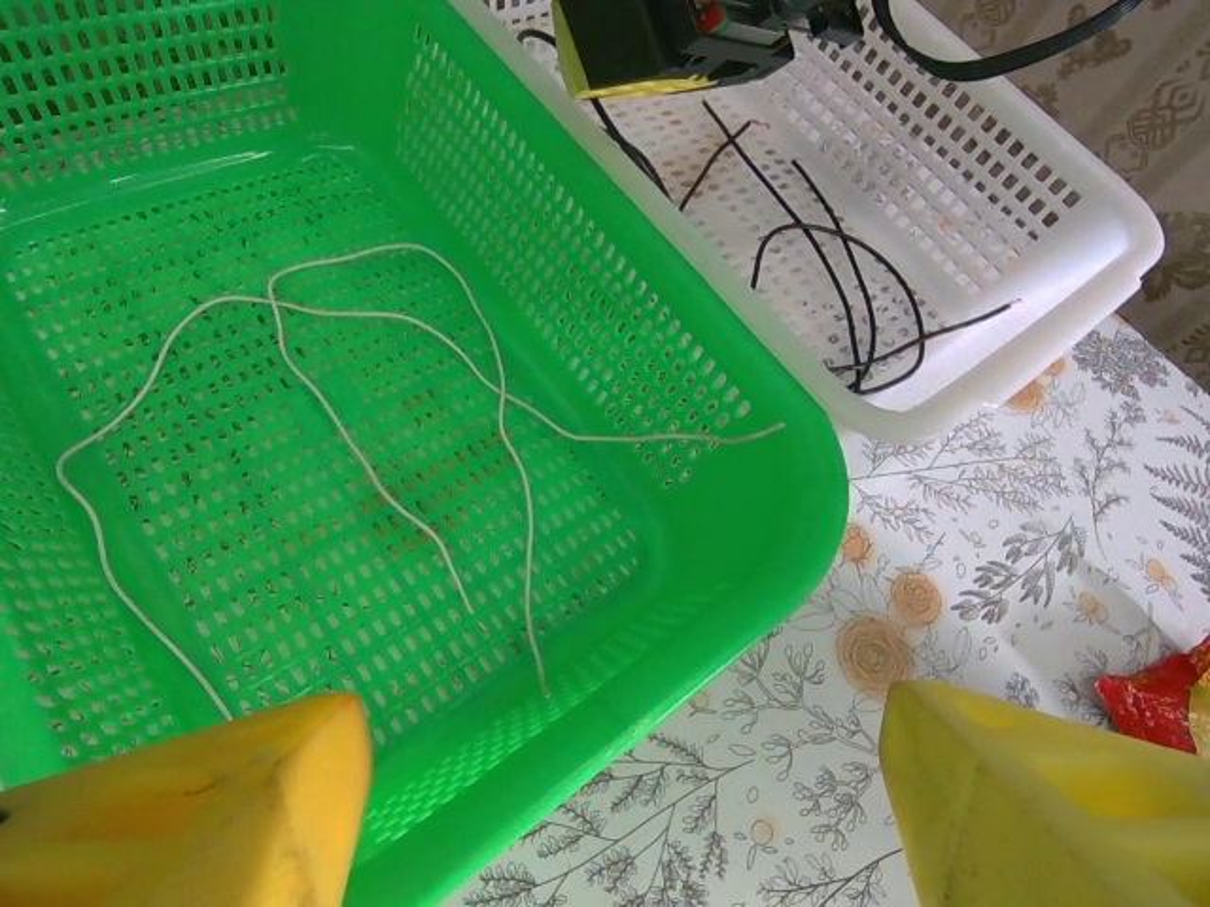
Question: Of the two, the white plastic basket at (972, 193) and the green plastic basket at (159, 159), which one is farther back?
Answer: The white plastic basket

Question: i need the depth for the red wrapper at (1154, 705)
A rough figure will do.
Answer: 34 centimeters

